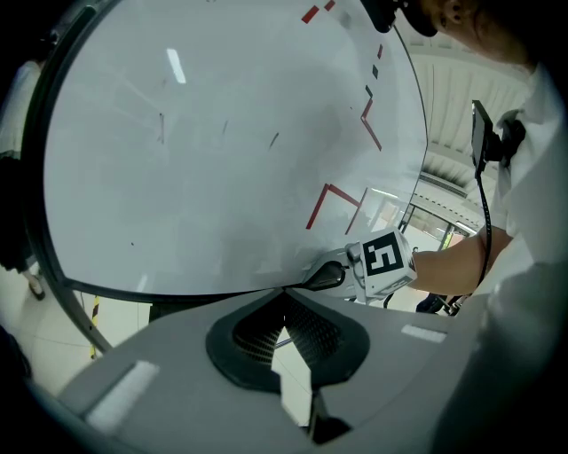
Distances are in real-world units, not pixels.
Q: How far is it from pixel (248,261) over to pixel (271,196)?
A: 99 mm
Q: depth from camera for pixel (248,261)
A: 188 mm
Q: Roughly how far is pixel (202,184) from pixel (256,218) in the actual scene?
A: 73 mm
Q: Which one is closer to the lens, pixel (271,196) or pixel (202,184), in this image?
A: pixel (202,184)
